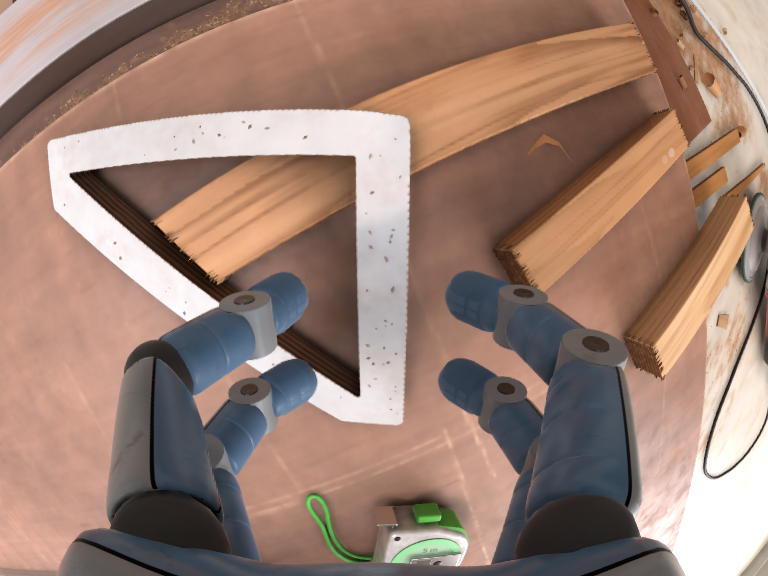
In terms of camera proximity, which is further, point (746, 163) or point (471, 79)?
point (746, 163)

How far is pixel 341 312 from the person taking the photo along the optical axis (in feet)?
0.689

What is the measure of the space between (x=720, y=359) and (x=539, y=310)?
0.479 m

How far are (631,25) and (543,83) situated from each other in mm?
133

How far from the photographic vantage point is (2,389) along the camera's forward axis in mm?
169

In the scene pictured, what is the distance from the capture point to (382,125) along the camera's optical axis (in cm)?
14.3

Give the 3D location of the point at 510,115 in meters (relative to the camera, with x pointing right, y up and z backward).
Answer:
(0.073, 0.099, -0.183)

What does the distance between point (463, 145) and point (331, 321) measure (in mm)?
124

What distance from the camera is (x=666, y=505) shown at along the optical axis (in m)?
0.332

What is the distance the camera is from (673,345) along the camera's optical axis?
22.5cm

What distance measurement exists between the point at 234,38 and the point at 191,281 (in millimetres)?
150

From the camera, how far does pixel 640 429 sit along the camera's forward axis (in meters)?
0.282

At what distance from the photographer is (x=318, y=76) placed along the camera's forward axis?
18.6 cm

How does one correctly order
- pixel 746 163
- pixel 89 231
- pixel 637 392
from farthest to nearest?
pixel 746 163 → pixel 637 392 → pixel 89 231

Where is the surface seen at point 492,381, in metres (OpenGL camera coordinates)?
(0.040, -0.034, -0.125)

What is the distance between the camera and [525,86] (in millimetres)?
182

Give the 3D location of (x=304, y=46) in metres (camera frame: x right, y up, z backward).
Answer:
(-0.048, 0.145, -0.181)

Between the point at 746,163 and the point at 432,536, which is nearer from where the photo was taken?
the point at 432,536

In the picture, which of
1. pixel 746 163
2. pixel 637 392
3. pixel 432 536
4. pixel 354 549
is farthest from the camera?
pixel 746 163

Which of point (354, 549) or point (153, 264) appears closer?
point (153, 264)

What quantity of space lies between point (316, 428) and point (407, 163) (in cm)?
16.9

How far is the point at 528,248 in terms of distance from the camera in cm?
19.7

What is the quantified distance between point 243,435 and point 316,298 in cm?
11.2
